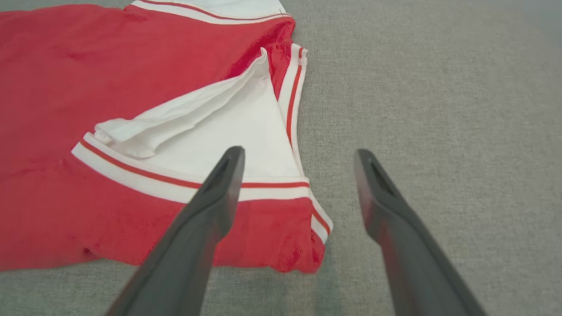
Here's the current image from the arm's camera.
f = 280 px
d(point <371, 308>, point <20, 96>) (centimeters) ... 29.7
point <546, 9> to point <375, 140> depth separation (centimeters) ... 31.3
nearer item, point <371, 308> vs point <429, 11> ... point <371, 308>
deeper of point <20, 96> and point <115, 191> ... point <20, 96>
